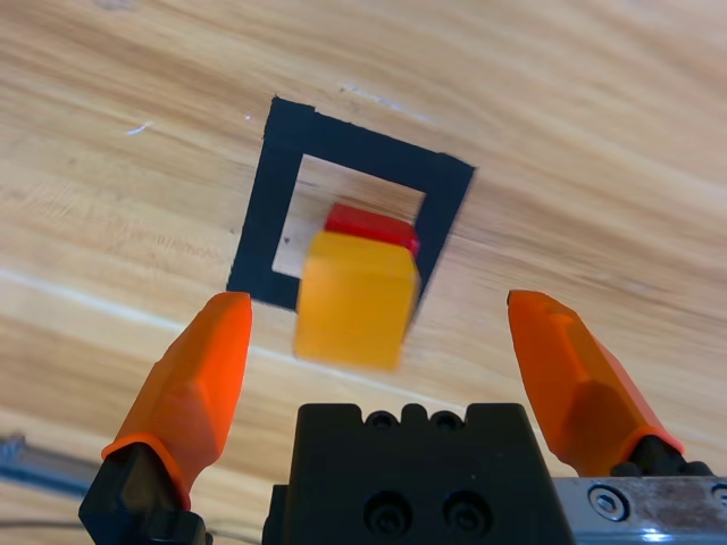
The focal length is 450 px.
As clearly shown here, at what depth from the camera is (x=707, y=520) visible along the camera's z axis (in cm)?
7.1

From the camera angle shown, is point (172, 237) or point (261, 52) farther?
point (172, 237)

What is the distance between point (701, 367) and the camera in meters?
0.253

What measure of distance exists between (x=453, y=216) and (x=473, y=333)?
6.7 centimetres

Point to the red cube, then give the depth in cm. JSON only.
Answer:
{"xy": [372, 223], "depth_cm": 20.5}

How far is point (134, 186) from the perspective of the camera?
8.76 inches

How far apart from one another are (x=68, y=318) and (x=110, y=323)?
0.024 metres

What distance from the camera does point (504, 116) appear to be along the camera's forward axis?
0.687ft

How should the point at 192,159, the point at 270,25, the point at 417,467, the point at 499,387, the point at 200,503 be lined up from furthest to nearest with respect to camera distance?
the point at 200,503 > the point at 499,387 > the point at 192,159 > the point at 270,25 > the point at 417,467

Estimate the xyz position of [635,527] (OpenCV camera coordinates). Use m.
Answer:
(0.043, 0.039, 0.070)

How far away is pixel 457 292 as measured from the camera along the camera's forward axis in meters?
0.240

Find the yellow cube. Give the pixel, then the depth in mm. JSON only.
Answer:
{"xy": [354, 298], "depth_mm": 154}

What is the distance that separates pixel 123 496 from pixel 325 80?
0.609ft

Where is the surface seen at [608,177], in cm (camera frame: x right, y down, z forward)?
(12.1, -5.2, 21.8)

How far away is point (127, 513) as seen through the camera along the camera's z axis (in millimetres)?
74

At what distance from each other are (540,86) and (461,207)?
65 millimetres

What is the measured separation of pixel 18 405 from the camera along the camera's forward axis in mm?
268

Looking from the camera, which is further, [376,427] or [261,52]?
[261,52]

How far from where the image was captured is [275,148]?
216 mm
